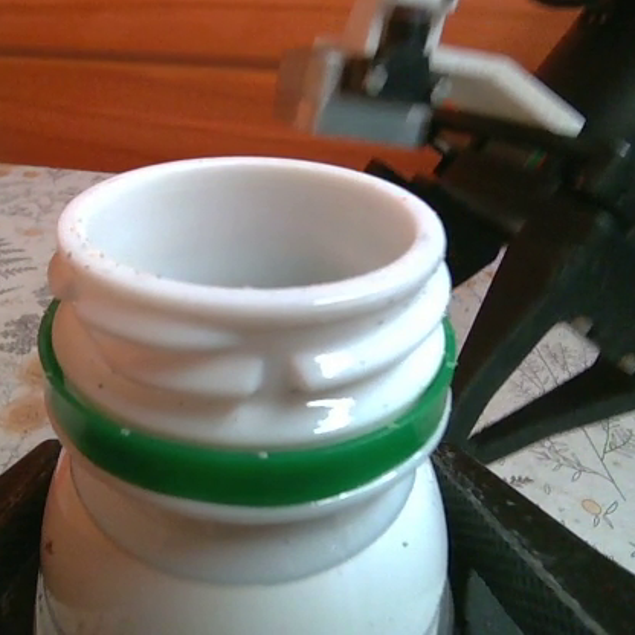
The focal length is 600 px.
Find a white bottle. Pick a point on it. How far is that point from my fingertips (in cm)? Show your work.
Where the fingertips would meet: pixel (246, 472), depth ≈ 9.6 cm
White bottle: pixel (246, 348), depth ≈ 5.2 cm
Forward = object depth - fingertip depth = 5.2 - 9.6 = -4.4 cm
Right of the fingertips ≈ -0.1 cm
Down from the fingertips ≈ -2.6 cm
Straight-line distance = √(forward² + right² + down²) = √((-4.4)² + (-0.1)² + (-2.6)²) = 5.1 cm
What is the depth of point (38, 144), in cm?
75.0
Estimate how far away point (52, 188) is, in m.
0.635
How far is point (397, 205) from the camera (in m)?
0.064
